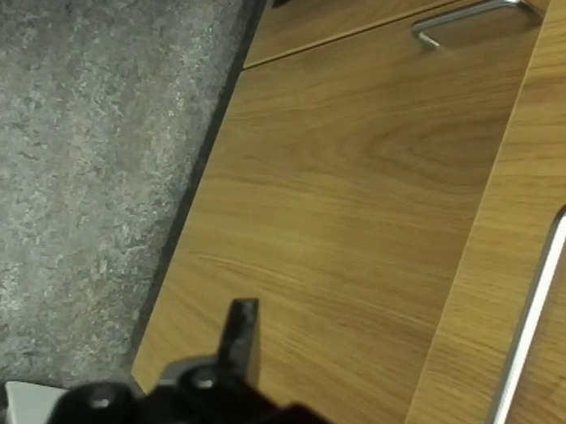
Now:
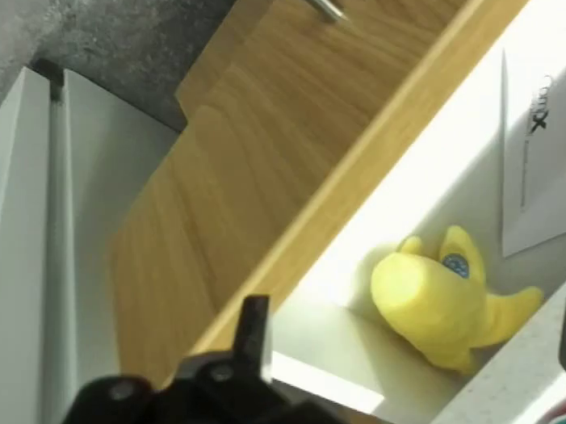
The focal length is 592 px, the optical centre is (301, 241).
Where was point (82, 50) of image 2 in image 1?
[22, 356]
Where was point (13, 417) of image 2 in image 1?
out of view
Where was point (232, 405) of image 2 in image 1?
on the gripper
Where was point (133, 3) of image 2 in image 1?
[66, 292]
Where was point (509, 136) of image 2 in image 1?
hidden
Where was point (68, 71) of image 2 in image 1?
[10, 384]
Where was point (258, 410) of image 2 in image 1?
on the gripper
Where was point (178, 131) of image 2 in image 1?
hidden
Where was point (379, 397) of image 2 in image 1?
out of view
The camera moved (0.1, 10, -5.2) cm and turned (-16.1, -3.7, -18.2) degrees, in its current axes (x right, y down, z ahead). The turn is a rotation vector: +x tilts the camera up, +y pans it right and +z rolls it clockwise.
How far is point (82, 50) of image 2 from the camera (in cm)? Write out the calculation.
Match in image 1: (22, 356)
Lens distortion: small
Corrected for the turn = (22, 356) rotated by (16.1, 3.7, 18.2) degrees = (70, 105)
Disparity in y = 105 - 50 = 55 px
Pixels from centre = 105 - 241 = -136 px
Depth = (focal length * move down - pixels from centre * move ahead) / disparity = (592 * 10 - (-136) * (-5.2)) / 55 = (5920 - 707.2) / 55 = 5212.8 / 55 = 94.8 cm
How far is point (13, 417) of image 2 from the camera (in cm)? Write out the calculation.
Match in image 1: out of view, so can't triangulate
Depth by eye ~ 33.1 cm
